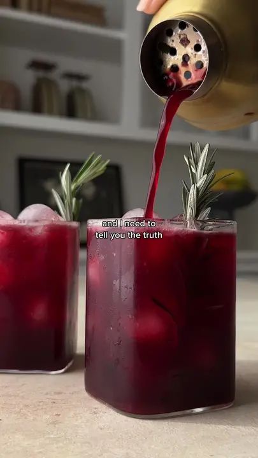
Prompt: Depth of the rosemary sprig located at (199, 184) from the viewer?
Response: 469mm

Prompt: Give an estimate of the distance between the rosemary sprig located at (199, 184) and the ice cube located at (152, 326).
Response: 84mm

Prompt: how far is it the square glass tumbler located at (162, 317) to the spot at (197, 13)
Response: 180mm

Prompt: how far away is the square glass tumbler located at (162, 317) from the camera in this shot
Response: 439mm

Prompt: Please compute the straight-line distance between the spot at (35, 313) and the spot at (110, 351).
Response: 79mm

